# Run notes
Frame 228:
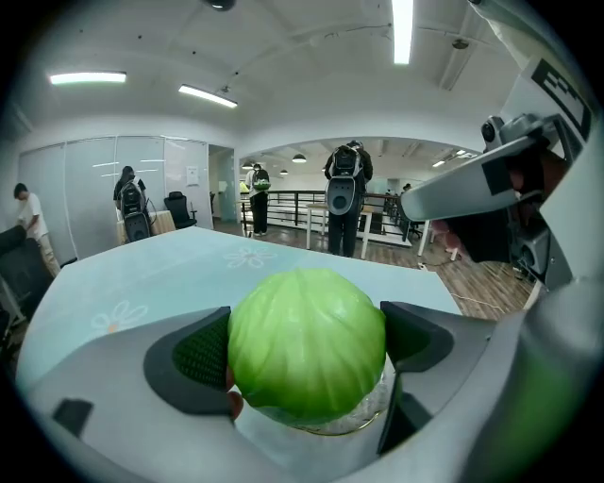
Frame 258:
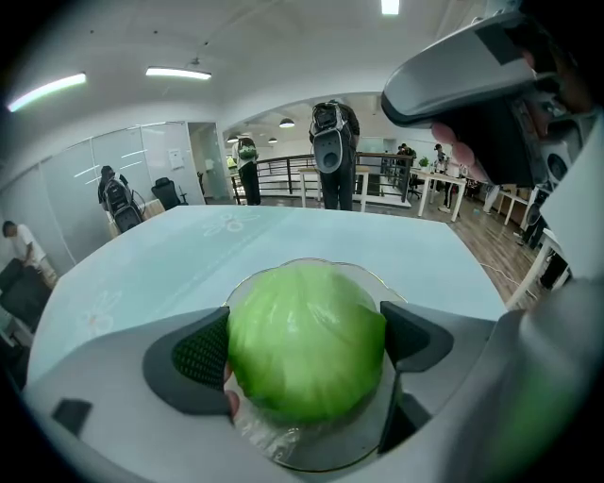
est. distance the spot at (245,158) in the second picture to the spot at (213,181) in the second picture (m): 2.08
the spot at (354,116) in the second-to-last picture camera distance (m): 2.11
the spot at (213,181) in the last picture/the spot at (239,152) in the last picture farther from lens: spot at (213,181) in the last picture
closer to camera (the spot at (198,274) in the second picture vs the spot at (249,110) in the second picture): spot at (198,274) in the second picture
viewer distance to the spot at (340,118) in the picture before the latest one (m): 2.22
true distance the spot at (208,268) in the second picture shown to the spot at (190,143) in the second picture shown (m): 3.75
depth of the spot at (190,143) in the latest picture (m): 2.25
